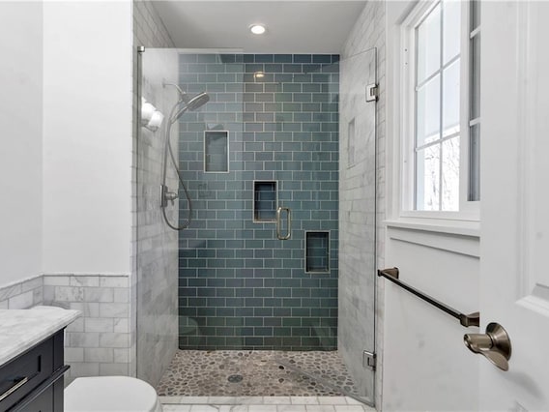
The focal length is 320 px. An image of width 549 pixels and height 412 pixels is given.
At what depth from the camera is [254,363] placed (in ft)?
7.41

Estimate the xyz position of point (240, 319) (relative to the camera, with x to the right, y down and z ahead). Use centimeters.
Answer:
(-24, 77, 217)

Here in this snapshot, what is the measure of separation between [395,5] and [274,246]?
5.52ft

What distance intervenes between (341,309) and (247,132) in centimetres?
149

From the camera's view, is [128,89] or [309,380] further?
[309,380]

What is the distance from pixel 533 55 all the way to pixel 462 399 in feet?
3.49

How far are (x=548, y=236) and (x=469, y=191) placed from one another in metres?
0.73

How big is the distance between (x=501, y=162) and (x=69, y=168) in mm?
1957

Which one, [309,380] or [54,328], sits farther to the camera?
[309,380]

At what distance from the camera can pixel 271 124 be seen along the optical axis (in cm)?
249

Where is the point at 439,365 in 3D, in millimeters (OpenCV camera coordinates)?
(613, 594, 1223)

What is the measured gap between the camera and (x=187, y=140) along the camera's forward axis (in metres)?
1.96

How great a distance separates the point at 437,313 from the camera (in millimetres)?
1235

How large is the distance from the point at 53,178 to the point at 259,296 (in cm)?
161

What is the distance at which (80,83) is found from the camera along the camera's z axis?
1.75m

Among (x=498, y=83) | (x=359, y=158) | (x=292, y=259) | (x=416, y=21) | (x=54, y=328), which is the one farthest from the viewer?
(x=292, y=259)

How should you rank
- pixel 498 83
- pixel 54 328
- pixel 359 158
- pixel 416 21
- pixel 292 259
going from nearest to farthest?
pixel 498 83
pixel 54 328
pixel 416 21
pixel 359 158
pixel 292 259

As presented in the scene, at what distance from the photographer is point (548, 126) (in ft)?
1.62

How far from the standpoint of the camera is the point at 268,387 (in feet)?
6.77

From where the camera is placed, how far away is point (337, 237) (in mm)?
2392

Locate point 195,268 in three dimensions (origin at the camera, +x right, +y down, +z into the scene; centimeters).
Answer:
(-51, 40, 205)

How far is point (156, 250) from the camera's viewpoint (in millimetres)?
1965

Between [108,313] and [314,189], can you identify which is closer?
[108,313]
